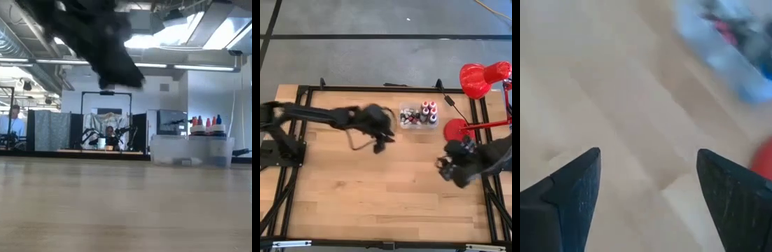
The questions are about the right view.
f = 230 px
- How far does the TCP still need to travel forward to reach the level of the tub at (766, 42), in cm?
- around 17.0 centimeters
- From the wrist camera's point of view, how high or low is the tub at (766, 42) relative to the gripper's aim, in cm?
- 5.5 centimeters up
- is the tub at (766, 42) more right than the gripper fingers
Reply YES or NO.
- YES
